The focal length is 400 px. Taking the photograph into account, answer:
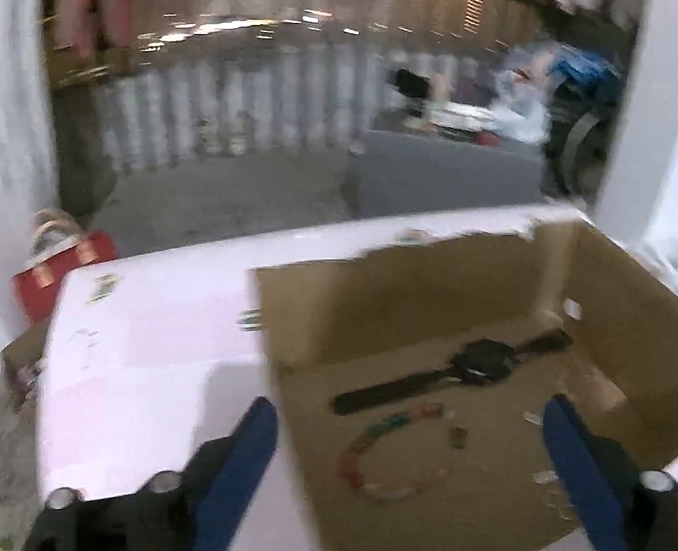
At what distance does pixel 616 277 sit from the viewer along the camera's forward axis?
0.925 ft

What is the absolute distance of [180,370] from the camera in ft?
1.094

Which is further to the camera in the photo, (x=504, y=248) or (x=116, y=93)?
(x=116, y=93)

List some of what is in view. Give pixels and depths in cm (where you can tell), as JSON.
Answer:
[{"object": "multicoloured bead bracelet", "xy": [396, 463]}, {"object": "black watch", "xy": [466, 372], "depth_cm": 30.4}, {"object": "open cardboard box", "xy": [658, 334], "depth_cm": 23.9}]

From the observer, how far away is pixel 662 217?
1017mm

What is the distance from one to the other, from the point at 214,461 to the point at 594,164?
73.39 inches

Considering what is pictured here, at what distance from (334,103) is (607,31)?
1462 millimetres

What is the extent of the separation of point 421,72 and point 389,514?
7.228ft

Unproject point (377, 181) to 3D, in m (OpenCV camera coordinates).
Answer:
(0.114, -0.289, 1.212)

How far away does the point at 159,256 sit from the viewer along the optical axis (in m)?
0.482

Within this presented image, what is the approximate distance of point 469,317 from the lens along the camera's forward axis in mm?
343

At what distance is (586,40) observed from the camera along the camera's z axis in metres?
1.501

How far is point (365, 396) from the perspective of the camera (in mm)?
302

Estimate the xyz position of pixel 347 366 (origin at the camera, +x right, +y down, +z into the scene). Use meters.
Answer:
(0.006, 0.075, 0.329)

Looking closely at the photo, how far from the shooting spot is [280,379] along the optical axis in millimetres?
319

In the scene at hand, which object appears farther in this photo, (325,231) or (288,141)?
(288,141)

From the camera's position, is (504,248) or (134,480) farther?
(504,248)

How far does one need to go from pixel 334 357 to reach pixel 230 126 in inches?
77.11
